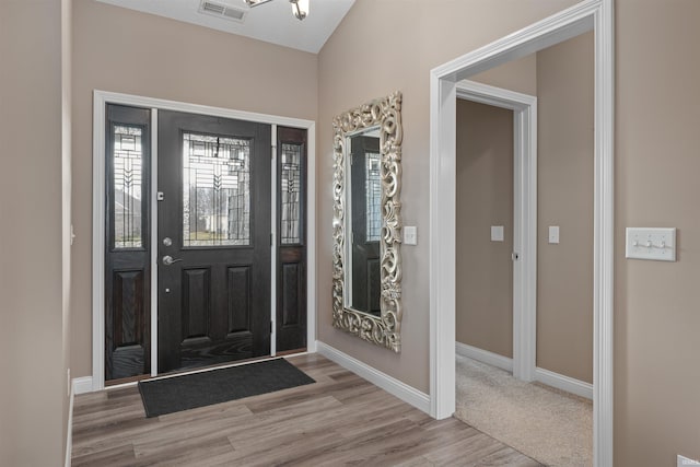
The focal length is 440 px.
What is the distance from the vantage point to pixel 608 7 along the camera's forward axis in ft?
5.76

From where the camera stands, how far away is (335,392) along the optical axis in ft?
10.3

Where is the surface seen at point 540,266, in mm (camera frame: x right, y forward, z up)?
(1463, 3342, -251)

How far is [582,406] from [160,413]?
9.04ft

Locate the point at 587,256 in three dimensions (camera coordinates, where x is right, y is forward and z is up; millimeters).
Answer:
(1669, 3059, -161)

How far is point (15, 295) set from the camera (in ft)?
4.65

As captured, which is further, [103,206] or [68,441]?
[103,206]

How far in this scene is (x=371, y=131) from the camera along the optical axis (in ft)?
10.9

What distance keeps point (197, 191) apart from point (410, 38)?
2.03 m

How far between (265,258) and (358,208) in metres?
1.00

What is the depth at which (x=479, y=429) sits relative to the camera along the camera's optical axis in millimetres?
2566

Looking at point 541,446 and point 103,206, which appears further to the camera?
point 103,206

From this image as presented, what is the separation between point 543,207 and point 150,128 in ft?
10.1

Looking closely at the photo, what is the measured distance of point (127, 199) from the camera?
3297 millimetres

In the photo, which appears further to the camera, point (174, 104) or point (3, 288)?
point (174, 104)

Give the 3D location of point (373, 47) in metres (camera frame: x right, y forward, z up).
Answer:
(0.18, 3.31, 1.41)

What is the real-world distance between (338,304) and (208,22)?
2560 mm

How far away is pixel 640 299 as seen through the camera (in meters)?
1.69

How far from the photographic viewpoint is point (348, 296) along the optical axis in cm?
365

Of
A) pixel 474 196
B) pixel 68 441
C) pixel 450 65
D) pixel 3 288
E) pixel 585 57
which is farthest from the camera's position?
pixel 474 196

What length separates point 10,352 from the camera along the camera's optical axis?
140 centimetres

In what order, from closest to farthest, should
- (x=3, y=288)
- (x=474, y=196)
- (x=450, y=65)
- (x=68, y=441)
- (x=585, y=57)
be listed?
(x=3, y=288) → (x=68, y=441) → (x=450, y=65) → (x=585, y=57) → (x=474, y=196)

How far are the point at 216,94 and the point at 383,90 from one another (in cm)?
144
